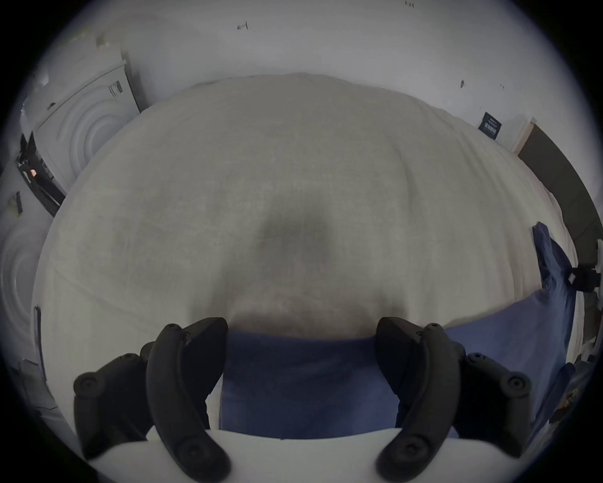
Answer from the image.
Prompt: I'd like the distance from the camera to the point at (208, 315). [m]
Response: I'd estimate 0.095 m.

Prompt: Of the point at (321, 219) and the point at (344, 126), which has the smaller depth?
Response: The point at (321, 219) is closer.

Prompt: quick check: the point at (176, 157) or the point at (314, 217) closer to cam?
Response: The point at (314, 217) sits closer.

Prompt: For this image, determine the depth of the point at (425, 269). [m]
Response: Approximately 0.112 m.

Prompt: What is the distance between the point at (321, 219) and the point at (176, 157), measured point to point in m?
Response: Estimated: 0.203 m.

Prompt: How far does the camera sit from the point at (223, 256) in m?
Response: Approximately 0.114 m.

